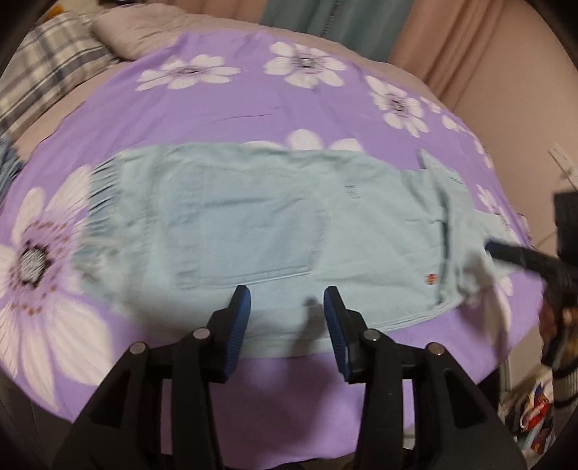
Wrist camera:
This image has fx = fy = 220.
Is the point at 395,254 set back farther from the camera than the point at 439,158?
[1] No [2] Yes
Answer: [1] No
depth from camera for the point at 310,328
[1] 14.0 cm [2] 47.3 cm [3] 25.7 cm
Answer: [1] 14.0 cm
The point at 379,221 vs the point at 413,119: is the first one farther from the camera?
[1] Yes [2] No
Answer: [2] No
The point at 219,108 is how far from the camera?
[1] 61.4 cm [2] 28.6 cm [3] 13.3 cm
Answer: [2] 28.6 cm
